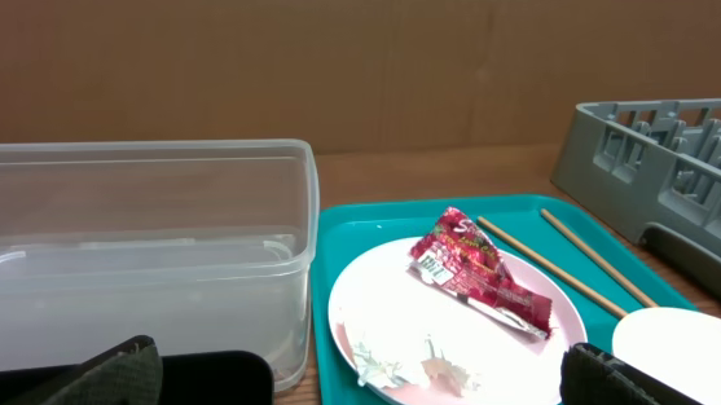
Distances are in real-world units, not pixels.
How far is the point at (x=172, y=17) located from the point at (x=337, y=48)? roughly 19.9 cm
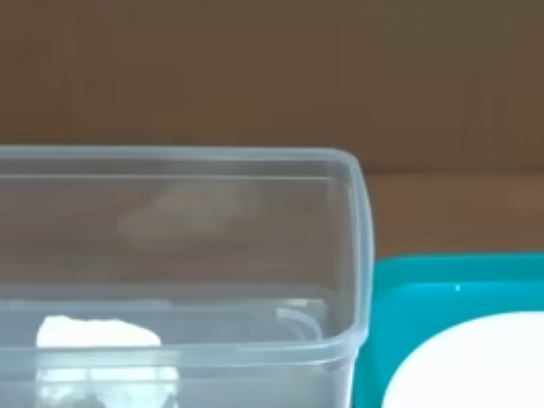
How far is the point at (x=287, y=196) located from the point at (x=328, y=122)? roughly 22.9 cm
